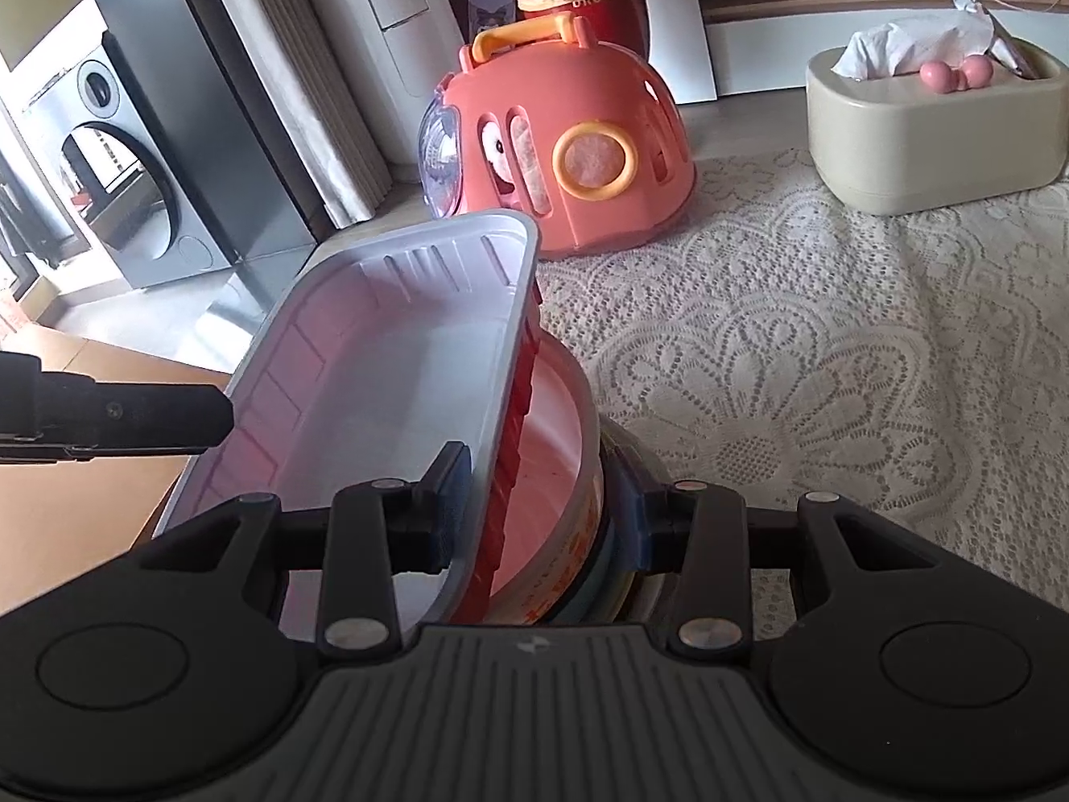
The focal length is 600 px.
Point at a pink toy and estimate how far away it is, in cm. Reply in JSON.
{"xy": [596, 159], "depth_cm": 40.7}
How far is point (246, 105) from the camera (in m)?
1.29
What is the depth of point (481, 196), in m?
0.44
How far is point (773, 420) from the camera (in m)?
0.32
